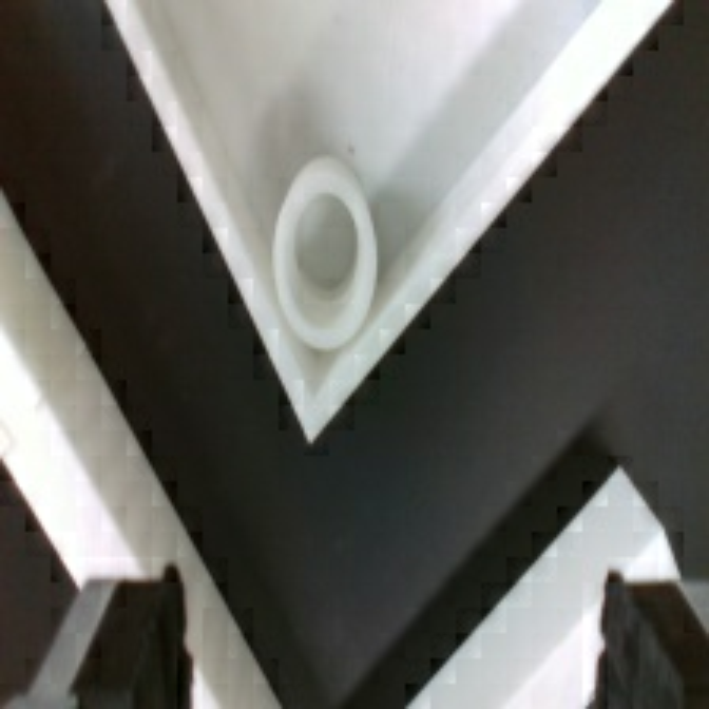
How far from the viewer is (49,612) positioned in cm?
21.1

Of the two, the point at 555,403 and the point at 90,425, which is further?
the point at 555,403

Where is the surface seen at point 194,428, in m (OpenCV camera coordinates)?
(-0.064, 0.018, 0.195)

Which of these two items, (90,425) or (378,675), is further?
(378,675)

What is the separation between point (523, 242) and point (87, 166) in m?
0.159

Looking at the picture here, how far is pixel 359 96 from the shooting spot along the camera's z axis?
0.176m

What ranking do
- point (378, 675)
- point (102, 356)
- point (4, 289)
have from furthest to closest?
point (378, 675)
point (102, 356)
point (4, 289)

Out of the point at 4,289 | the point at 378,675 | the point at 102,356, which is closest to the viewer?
the point at 4,289

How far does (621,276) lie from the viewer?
0.629ft

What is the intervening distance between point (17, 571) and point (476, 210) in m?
0.201

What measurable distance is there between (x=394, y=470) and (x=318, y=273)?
2.16 inches

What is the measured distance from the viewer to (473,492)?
0.205m

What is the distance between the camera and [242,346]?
191mm

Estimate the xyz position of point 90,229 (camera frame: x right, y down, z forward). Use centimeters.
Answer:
(-9.7, -2.4, 18.1)

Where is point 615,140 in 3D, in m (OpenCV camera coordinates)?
(0.093, -0.043, 0.183)

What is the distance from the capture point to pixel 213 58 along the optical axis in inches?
6.77

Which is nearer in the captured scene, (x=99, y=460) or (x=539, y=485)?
(x=99, y=460)

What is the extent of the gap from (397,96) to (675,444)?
0.139 m

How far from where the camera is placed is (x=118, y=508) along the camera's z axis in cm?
17.4

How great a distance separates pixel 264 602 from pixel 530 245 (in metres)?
0.134

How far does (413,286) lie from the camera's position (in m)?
0.163

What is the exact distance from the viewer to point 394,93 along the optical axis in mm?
177

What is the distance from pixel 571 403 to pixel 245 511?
133mm
